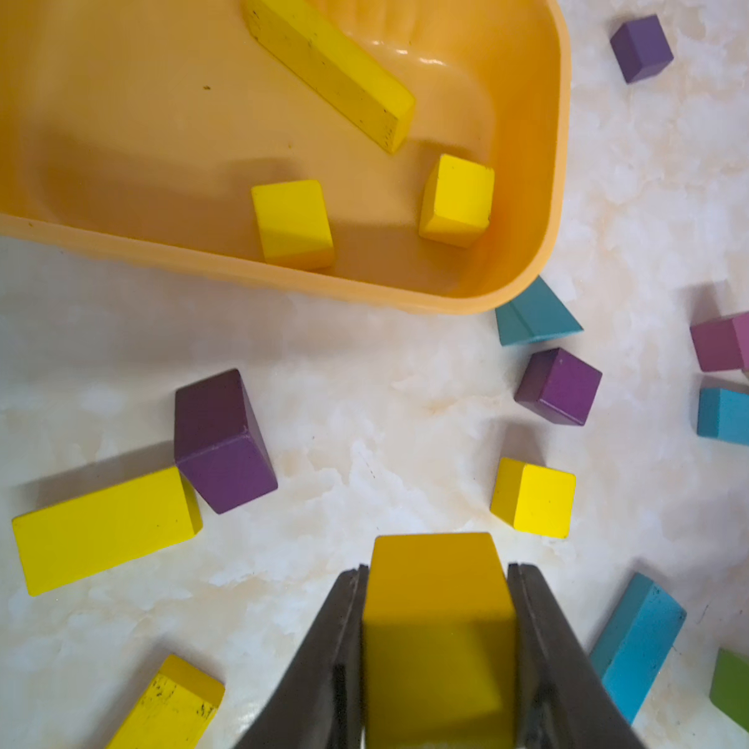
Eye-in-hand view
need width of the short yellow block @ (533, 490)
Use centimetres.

around 4 centimetres

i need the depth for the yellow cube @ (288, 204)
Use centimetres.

around 18 centimetres

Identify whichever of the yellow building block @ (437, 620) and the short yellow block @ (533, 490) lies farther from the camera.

the short yellow block

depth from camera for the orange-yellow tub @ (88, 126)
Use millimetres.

around 192 millimetres

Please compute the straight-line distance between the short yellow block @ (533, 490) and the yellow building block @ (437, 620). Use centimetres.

around 14 centimetres

